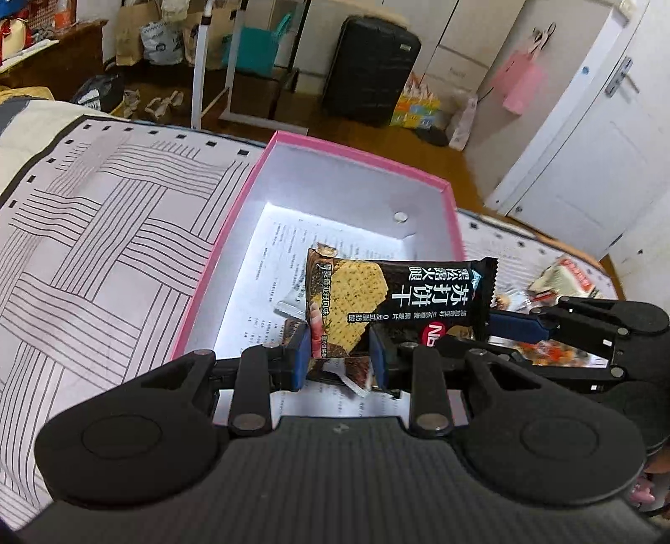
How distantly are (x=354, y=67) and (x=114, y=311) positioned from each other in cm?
137.8

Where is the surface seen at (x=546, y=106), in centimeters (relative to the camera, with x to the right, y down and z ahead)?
(85.2, -62.7, 96.6)

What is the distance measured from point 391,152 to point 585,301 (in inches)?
53.27

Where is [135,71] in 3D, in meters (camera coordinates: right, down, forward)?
(-1.047, -0.963, 1.139)

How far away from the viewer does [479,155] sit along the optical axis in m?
1.463

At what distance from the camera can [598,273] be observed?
1.787 feet

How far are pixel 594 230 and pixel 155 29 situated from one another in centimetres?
244.8

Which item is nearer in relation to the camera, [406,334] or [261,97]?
[406,334]

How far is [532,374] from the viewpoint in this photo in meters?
0.078

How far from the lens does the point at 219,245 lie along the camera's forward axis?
8.56 inches

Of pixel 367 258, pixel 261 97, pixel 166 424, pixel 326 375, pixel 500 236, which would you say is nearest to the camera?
pixel 166 424

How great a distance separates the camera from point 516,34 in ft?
3.672

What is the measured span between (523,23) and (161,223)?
1.811 m

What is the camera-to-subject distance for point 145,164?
36.9 centimetres

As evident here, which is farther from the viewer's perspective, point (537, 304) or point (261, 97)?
point (261, 97)

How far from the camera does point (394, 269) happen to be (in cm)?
16.8

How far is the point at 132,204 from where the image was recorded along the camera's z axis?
32.3 cm
